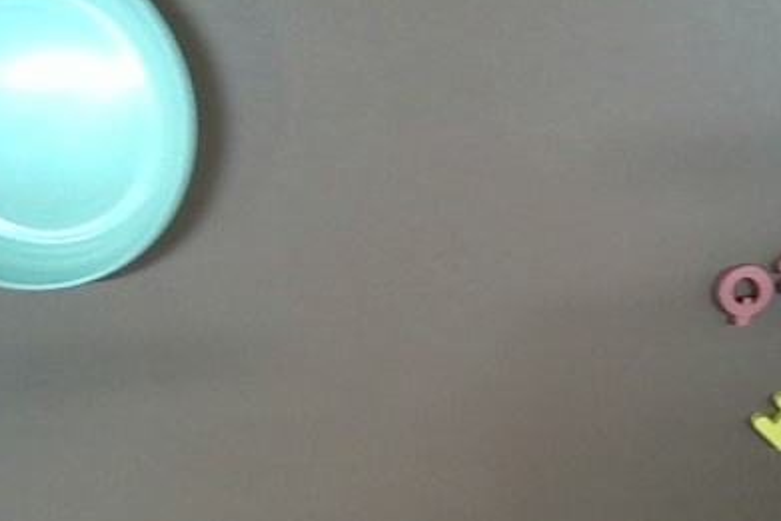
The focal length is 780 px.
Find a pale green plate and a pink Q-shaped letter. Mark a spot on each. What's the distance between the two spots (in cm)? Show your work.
Pale green plate: pixel (12, 110), depth ≈ 44.0 cm
Pink Q-shaped letter: pixel (736, 304), depth ≈ 48.3 cm
Difference in the image plane ≈ 44.2 cm
Depth difference = 48.3 - 44.0 = 4.3 cm
Straight-line distance = √(difference in the image plane² + depth difference²) = √(44.2² + 4.3²) = 44.4 cm
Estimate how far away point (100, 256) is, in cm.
44.9
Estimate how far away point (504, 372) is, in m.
0.497
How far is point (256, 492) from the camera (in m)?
0.514
